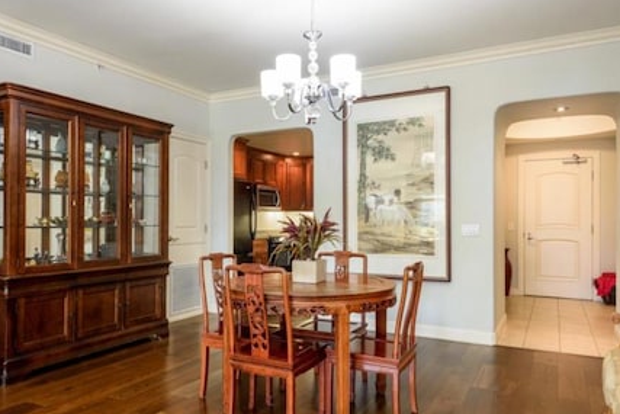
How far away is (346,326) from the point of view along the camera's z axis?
2.62 m

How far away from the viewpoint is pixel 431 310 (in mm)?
4791

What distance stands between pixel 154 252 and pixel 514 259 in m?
5.60

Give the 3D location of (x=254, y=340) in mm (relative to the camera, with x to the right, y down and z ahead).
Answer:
(-310, 748, 2676)

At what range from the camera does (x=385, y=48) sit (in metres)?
4.46

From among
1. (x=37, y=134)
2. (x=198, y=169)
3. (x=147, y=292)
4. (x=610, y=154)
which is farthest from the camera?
(x=610, y=154)

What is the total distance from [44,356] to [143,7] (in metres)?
2.75

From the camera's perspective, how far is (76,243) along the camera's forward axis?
391 cm

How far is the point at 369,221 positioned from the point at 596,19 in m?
2.60

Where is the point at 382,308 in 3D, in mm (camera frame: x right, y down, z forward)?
(473, 665, 3148)

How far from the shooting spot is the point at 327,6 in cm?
358

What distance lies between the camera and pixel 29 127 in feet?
12.1

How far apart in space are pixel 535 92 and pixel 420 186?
1316 millimetres

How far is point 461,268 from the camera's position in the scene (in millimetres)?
4665

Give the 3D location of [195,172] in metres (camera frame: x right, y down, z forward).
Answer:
(-1.39, -0.42, 5.79)

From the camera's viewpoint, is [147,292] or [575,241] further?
[575,241]

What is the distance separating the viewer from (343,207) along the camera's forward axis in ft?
17.1

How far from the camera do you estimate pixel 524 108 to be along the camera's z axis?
472 cm

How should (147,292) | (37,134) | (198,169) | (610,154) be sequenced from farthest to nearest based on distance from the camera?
(610,154) > (198,169) > (147,292) > (37,134)

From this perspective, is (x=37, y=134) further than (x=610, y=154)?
No

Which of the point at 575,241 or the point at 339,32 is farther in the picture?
the point at 575,241

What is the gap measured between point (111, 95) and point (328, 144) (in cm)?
230

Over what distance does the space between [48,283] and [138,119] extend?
1.67 metres
